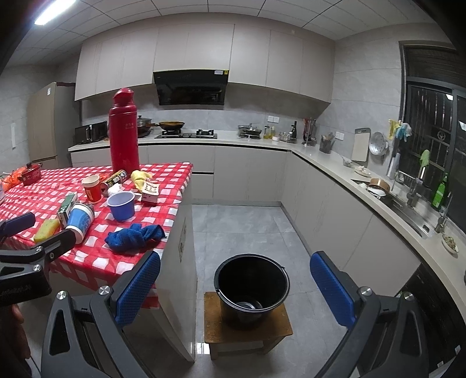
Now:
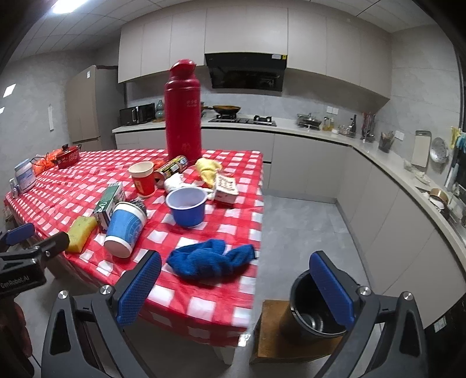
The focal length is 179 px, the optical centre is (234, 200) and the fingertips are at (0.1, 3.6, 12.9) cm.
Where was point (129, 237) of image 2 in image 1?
[81, 226]
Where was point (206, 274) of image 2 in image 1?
[127, 244]
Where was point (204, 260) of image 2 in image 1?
[125, 234]
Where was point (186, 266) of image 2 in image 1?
[115, 240]
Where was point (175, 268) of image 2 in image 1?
[109, 243]
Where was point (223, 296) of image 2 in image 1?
[138, 260]
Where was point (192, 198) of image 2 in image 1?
[125, 200]
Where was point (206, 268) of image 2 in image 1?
[126, 239]
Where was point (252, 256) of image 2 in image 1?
[161, 234]
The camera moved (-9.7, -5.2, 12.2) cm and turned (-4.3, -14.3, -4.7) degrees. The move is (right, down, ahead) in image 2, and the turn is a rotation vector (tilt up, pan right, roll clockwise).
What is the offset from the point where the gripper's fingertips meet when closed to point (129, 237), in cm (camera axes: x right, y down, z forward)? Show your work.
Same point in image 1: (81, 226)
Lens distortion: large, but it has little effect on this depth
Corrected for the turn = (81, 226) rotated by (4.3, 14.3, 4.7) degrees = (146, 200)
Shift in y = 200 - 237 = -37 px
Pixels from centre = 200 - 200 = 0 px
Depth = (focal length × move down - pixels from centre × move ahead) / shift = (179 × (-5.2) - 0 × 12.2) / (-37) = (-930.8 - 0) / (-37) = -930.8 / (-37) = 25.2 cm
Right of the camera ≈ -17.1 cm
Down from the camera ≈ 6.1 cm
Offset = (right, down, depth) - fingertips = (-17.1, 6.1, 25.2) - (0.1, 3.6, 12.9) = (-17.2, 2.5, 12.3) cm
Between the fingers? no
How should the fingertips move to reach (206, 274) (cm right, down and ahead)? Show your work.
Same point in image 1: (127, 244)
Lens distortion: large, but it has little effect on this depth
Corrected for the turn = (127, 244) rotated by (4.3, 14.3, 4.7) degrees = (179, 220)
Shift in y = 220 - 274 = -54 px
Pixels from centre = 220 - 200 = 20 px
Depth = (focal length × move down - pixels from centre × move ahead) / shift = (179 × (-5.2) - 20 × 12.2) / (-54) = (-930.8 - 244) / (-54) = -1174.8 / (-54) = 21.8 cm
Right of the camera ≈ -3.7 cm
Down from the camera ≈ 9.7 cm
Offset = (right, down, depth) - fingertips = (-3.7, 9.7, 21.8) - (0.1, 3.6, 12.9) = (-3.8, 6.1, 8.9) cm
Between the fingers? no
